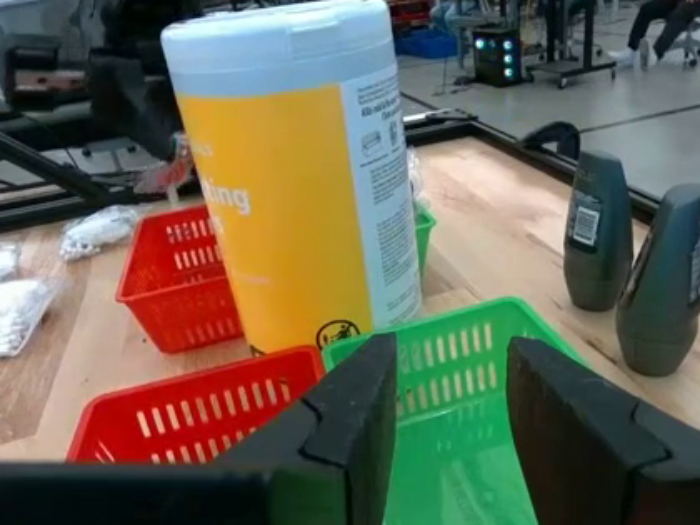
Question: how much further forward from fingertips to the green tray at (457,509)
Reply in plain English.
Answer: In the pointing direction, the distance still to close between the jaws and the green tray at (457,509) is 9.7 cm.

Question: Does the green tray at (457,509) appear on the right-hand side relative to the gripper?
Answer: Yes

